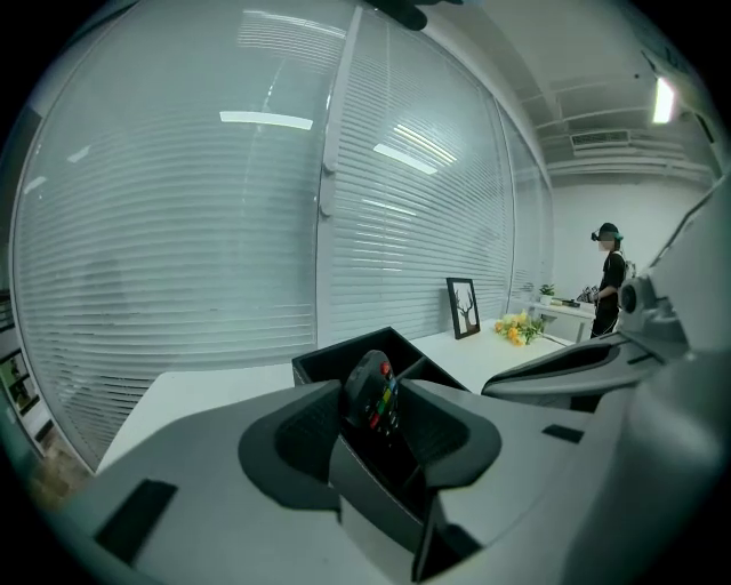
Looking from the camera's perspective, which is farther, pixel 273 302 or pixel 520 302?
pixel 520 302

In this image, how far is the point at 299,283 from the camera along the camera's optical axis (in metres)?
0.350

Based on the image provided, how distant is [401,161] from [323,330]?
494 mm

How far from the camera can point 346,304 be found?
0.405 metres

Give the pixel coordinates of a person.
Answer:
(612, 279)

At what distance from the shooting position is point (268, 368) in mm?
328

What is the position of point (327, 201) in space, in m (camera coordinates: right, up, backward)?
(-0.082, 0.187, -0.315)

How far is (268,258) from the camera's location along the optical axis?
1.025 ft

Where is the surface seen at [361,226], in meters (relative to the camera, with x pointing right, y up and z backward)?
(-0.016, 0.161, -0.391)

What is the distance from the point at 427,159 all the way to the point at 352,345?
0.596m

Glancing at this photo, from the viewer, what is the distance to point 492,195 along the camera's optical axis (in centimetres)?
67.1

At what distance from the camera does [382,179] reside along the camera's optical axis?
1.295 feet

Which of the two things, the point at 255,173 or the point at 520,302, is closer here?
the point at 255,173

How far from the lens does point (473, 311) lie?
57.3cm

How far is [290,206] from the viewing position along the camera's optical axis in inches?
12.36

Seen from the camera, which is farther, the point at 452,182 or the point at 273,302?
the point at 452,182

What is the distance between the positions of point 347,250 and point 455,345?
0.412m

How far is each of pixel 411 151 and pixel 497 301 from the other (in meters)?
0.827
